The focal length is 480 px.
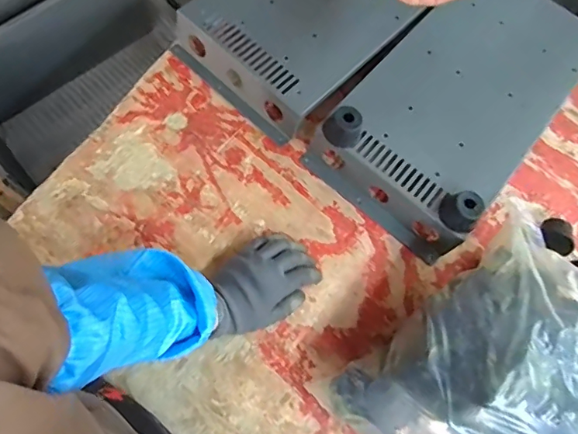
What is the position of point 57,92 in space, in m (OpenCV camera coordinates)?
(-0.580, -0.310, 1.177)

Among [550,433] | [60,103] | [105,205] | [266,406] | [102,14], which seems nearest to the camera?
[550,433]

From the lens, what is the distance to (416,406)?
467 millimetres

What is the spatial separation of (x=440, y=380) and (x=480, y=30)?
538 millimetres

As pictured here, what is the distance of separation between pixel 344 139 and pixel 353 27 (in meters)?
0.208

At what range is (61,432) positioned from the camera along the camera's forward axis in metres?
0.241

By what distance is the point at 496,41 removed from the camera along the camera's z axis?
0.745 m

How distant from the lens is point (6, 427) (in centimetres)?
20.3

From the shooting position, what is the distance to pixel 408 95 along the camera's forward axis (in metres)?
0.676

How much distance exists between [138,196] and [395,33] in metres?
0.438

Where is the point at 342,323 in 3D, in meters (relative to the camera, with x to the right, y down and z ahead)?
(0.067, 0.135, 0.620)

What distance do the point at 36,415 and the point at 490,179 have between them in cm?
57.9

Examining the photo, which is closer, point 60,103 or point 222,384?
point 222,384

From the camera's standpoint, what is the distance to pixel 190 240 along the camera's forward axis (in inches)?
25.01

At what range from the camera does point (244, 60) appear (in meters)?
0.684

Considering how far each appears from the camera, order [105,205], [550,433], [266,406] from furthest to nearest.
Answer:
[105,205], [266,406], [550,433]

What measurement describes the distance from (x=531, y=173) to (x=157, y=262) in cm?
53.6

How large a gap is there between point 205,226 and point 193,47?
0.274 meters

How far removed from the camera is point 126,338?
0.376 metres

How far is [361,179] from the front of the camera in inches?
26.31

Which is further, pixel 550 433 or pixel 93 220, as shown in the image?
pixel 93 220

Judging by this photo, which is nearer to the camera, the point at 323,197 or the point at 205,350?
the point at 205,350

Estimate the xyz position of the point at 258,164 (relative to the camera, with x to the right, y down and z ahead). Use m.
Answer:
(-0.043, -0.073, 0.675)
